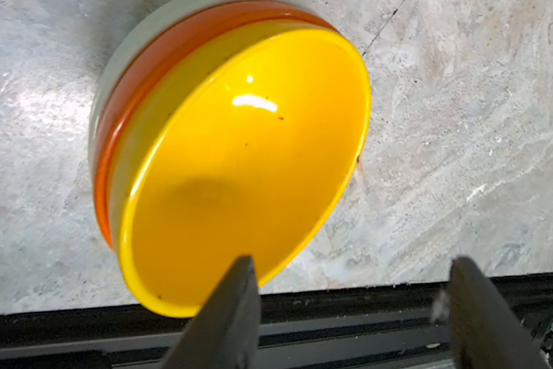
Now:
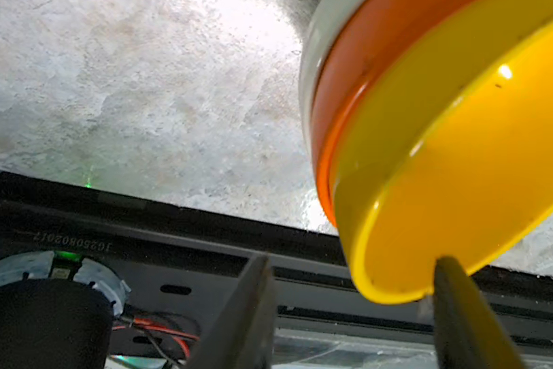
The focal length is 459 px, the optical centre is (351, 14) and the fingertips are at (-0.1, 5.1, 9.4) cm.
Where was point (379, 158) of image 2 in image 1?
[121, 199]
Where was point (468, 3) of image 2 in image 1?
[188, 57]
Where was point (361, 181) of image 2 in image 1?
[116, 222]
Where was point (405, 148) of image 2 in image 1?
[131, 184]
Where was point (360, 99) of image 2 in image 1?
[111, 155]
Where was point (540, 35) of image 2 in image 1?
[224, 71]
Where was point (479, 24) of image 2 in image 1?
[185, 74]
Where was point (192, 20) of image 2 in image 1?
out of view
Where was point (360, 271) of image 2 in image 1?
[141, 290]
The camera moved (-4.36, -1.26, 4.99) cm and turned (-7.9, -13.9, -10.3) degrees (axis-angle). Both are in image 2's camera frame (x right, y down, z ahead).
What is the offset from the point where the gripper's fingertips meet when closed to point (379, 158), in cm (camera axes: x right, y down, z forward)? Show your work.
Same point in image 1: (121, 199)
Lens distortion: small
With the camera's turn undone = (121, 199) rotated by (7.9, 13.9, 10.3) degrees = (233, 88)
Disparity in x = 233 - 379 = -146 px
Pixels from centre = 233 - 351 = -118 px
Depth = (focal length * move right - pixels from centre * move ahead) / disparity = (459 * (-4.36) - (-118) * 4.99) / (-146) = (-2001.24 - (-588.82)) / (-146) = -1412.42 / (-146) = 9.7 cm
Right of the camera: about 0.6 cm
Down from the camera: about 2.8 cm
From the fingertips = (right, down, depth) - fingertips = (0.6, 2.8, 9.7) - (-0.1, 5.1, 9.4) = (0.7, -2.3, 0.3) cm
Would the fingertips close on that exact spot? no
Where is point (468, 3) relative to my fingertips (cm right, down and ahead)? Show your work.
Same point in image 1: (188, 57)
Lens distortion: small
With the camera's turn undone = (188, 57) rotated by (7.9, 13.9, 10.3) degrees = (306, -26)
Disparity in x = 306 - 468 = -162 px
Pixels from centre = 306 - 351 = -45 px
Depth = (focal length * move right - pixels from centre * move ahead) / disparity = (459 * (-4.36) - (-45) * 4.99) / (-162) = (-2001.24 - (-224.55)) / (-162) = -1776.69 / (-162) = 11.0 cm
Right of the camera = (x - centre x) * depth / focal length = (468 - 351) * 11.0 / 459 = 2.8 cm
Down from the camera = (y - centre y) * depth / focal length = (3 - 14) * 11.0 / 459 = -0.3 cm
From the fingertips = (right, down, depth) - fingertips = (2.8, -0.3, 11.0) - (-0.1, 5.1, 9.4) = (2.9, -5.4, 1.6) cm
Would the fingertips close on that exact spot? no
